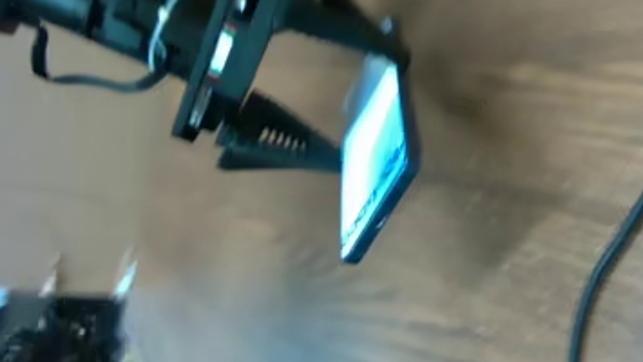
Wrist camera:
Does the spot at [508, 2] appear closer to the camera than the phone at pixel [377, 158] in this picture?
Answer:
no
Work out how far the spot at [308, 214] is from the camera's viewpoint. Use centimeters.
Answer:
Close to 53.4 centimeters.
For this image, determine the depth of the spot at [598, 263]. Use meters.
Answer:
Maybe 0.283 meters.
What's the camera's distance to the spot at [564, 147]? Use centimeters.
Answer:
Maybe 31.0 centimeters.
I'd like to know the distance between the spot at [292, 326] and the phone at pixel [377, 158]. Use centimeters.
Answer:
Around 28.7 centimeters.
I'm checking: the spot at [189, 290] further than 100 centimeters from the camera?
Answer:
no
